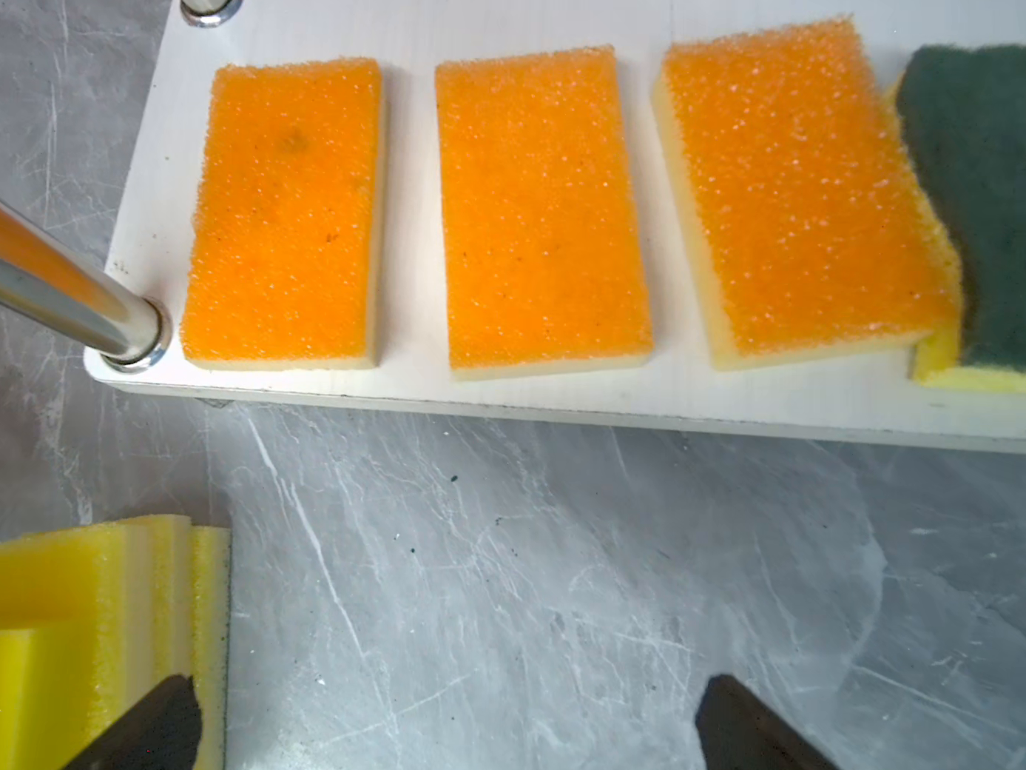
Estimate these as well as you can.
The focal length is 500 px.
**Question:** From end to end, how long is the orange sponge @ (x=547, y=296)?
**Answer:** 4.6 inches

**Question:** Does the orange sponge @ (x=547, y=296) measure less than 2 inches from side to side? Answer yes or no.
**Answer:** No

